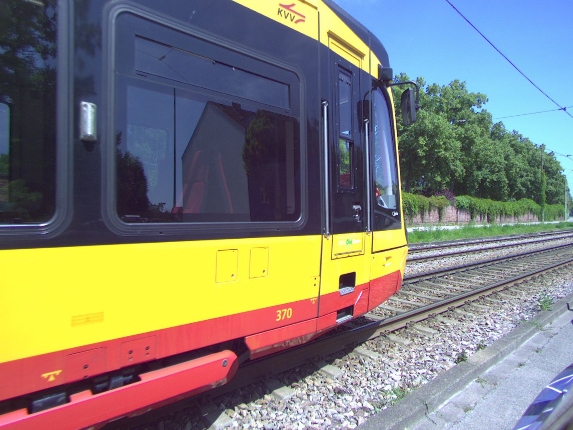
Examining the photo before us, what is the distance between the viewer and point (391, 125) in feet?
14.0

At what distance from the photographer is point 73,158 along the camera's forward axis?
3.95m

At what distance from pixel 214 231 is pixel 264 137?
37.6 inches

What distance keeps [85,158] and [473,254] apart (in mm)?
13187

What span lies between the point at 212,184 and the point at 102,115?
8.62 ft

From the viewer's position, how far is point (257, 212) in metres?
2.61

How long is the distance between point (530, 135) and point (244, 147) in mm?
84702

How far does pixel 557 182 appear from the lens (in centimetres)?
7614

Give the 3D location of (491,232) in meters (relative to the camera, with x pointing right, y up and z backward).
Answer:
(12.58, -1.02, -22.51)

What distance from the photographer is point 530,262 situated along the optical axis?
38.6ft

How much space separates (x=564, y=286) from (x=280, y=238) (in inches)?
299

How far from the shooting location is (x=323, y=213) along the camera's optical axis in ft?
9.86

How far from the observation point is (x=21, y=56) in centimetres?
161

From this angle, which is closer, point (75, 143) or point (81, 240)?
point (81, 240)

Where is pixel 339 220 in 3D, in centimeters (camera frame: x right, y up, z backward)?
(48, -5, -331)

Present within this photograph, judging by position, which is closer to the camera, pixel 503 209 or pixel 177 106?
pixel 177 106

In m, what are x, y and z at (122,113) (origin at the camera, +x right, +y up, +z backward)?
(-1.97, 1.17, -4.16)

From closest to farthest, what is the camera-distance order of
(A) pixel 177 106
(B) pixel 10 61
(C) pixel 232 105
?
(B) pixel 10 61 < (A) pixel 177 106 < (C) pixel 232 105

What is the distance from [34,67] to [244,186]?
193 cm

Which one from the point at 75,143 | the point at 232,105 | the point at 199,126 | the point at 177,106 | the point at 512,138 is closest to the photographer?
the point at 177,106

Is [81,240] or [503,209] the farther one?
[503,209]

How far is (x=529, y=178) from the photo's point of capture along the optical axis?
62.2m

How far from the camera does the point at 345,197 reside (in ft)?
11.1
